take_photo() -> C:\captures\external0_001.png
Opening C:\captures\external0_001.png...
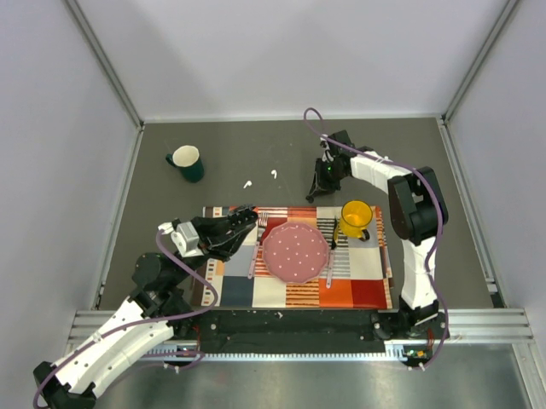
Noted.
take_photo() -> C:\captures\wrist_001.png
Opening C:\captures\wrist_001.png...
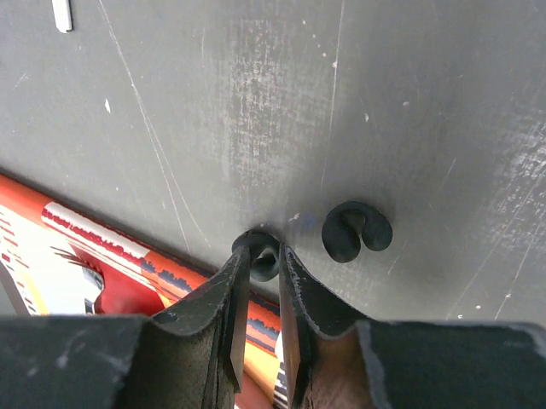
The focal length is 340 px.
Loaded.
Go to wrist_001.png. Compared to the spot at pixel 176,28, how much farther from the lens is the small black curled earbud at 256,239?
The distance from the camera to the small black curled earbud at 256,239 minus the distance to the spot at pixel 176,28 comes out to 2.2cm.
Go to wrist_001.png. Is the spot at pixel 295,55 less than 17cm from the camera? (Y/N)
Y
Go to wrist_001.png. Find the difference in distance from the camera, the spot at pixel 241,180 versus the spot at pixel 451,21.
How much farther the spot at pixel 241,180 is than the spot at pixel 451,21 from the camera: 6.2cm.
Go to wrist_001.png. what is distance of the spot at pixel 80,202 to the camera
The depth of the spot at pixel 80,202 is 22.9cm.
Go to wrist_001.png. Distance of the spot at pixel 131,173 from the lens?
The distance from the camera to the spot at pixel 131,173 is 18.8cm.
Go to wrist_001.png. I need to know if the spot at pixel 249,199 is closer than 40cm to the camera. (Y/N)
Y
